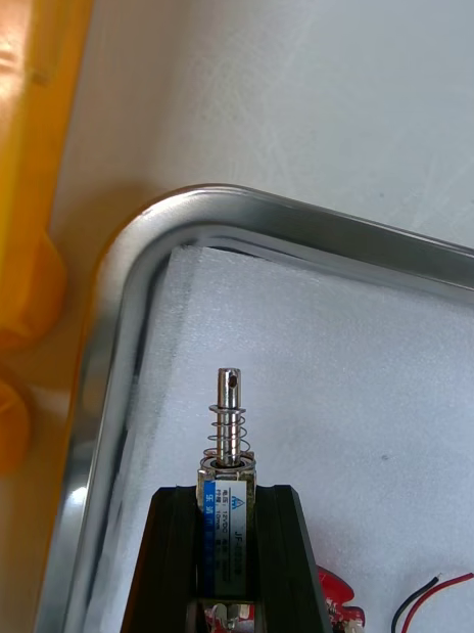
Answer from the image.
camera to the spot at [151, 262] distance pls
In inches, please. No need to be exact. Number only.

5

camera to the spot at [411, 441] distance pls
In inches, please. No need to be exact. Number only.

7

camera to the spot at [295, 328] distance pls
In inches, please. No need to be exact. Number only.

6

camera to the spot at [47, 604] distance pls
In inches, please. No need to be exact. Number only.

6

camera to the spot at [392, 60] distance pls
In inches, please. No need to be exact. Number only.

5

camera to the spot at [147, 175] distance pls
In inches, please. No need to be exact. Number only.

6

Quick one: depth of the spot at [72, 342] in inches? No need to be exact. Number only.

6

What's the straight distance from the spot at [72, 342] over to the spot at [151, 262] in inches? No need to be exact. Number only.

2

